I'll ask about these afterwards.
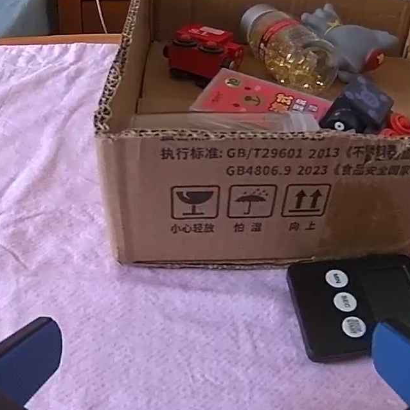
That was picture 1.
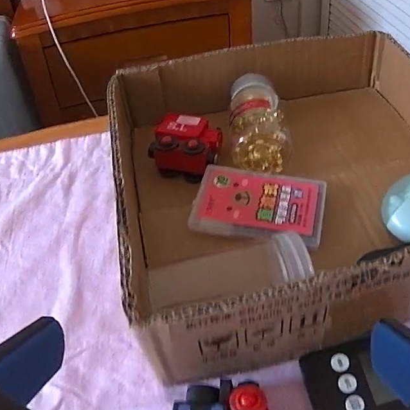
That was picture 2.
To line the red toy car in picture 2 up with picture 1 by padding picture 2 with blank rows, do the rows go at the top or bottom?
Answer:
bottom
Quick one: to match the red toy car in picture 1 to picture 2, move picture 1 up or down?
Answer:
down
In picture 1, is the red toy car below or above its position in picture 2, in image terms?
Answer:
above
